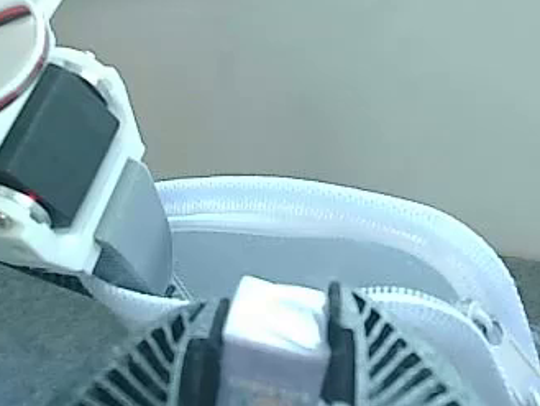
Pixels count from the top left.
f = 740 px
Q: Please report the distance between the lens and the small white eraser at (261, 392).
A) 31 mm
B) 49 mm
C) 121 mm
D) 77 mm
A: C
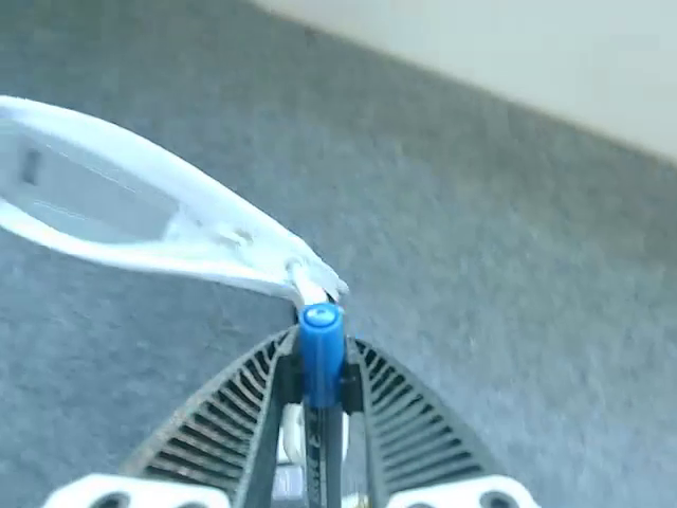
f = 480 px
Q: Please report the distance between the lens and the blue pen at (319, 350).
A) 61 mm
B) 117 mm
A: B
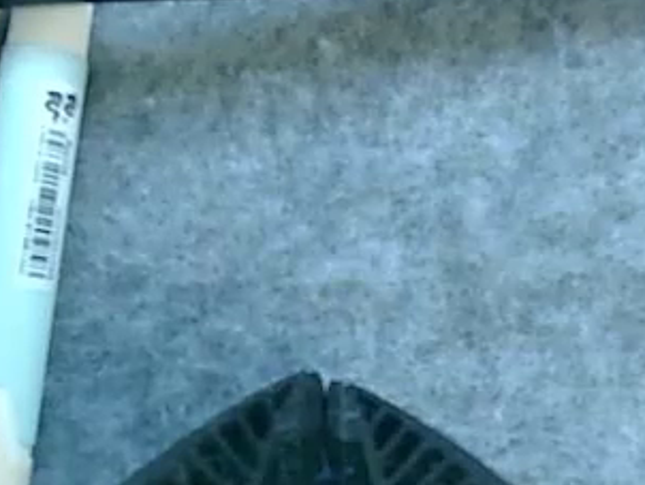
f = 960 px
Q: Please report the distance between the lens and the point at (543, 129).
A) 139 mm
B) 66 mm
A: A
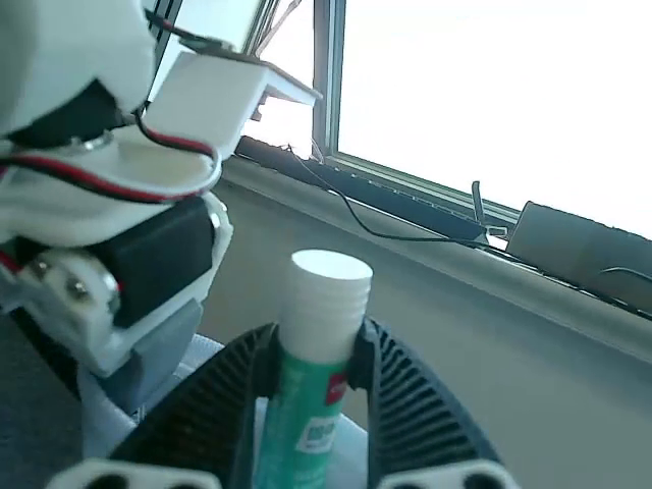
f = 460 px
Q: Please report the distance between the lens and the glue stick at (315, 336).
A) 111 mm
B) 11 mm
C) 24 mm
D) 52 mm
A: A
